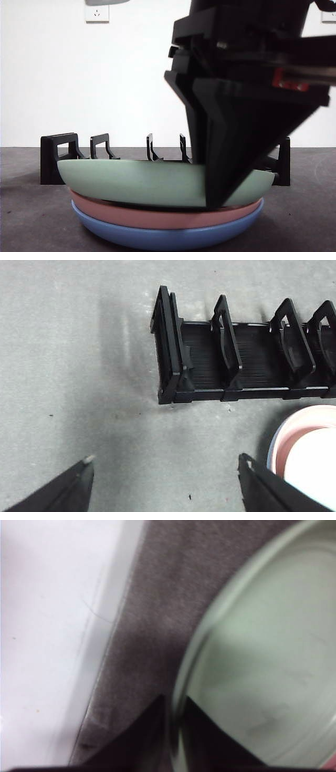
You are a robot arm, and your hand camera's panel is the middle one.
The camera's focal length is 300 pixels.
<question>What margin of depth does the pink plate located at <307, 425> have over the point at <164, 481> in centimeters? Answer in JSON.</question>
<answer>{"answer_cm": 5.7}</answer>
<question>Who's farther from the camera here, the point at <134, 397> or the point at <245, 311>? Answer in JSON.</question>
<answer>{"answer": "point at <245, 311>"}</answer>
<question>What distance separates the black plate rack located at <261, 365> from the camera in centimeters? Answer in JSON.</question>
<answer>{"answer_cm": 42.9}</answer>
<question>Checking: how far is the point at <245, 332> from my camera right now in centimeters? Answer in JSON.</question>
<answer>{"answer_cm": 44.7}</answer>
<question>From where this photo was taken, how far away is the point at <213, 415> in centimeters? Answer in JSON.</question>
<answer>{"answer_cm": 38.4}</answer>
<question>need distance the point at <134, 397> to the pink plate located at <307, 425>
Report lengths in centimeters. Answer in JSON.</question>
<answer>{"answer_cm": 22.7}</answer>
